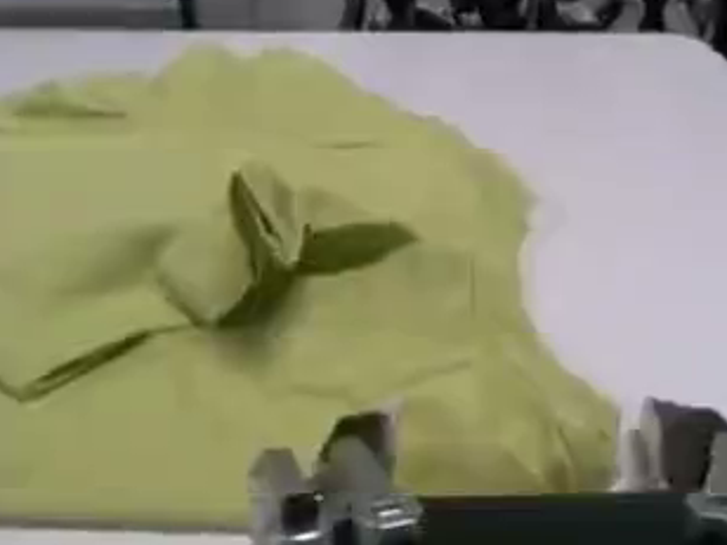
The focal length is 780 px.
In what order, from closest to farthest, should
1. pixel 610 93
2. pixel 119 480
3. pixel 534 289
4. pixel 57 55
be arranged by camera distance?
1. pixel 119 480
2. pixel 534 289
3. pixel 610 93
4. pixel 57 55

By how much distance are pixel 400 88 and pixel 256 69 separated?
0.09 metres

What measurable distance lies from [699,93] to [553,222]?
0.21m

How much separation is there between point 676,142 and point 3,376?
13.09 inches

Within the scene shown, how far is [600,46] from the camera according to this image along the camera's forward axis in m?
0.56

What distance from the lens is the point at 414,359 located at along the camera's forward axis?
25.5 centimetres

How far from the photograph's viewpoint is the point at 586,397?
0.773 ft

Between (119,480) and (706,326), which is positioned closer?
(119,480)

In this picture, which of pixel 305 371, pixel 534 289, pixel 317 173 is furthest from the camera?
pixel 317 173

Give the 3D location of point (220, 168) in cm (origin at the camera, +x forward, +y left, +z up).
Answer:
(38.9, 6.5, 4.9)

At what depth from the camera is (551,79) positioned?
1.642ft

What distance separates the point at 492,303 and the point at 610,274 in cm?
5.6

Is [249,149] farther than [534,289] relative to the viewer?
Yes

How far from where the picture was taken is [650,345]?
26.0 cm

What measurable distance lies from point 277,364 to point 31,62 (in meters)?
0.37

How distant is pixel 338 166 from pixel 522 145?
10.0cm

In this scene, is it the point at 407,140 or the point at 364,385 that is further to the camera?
the point at 407,140

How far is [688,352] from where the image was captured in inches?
10.04

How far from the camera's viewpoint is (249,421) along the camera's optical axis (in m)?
0.24

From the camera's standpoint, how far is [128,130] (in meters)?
0.43

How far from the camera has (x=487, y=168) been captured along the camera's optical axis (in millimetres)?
371

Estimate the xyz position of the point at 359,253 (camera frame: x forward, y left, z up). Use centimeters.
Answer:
(29.5, 0.0, 0.7)

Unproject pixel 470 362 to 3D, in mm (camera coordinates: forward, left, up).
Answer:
(247, -35, -28)
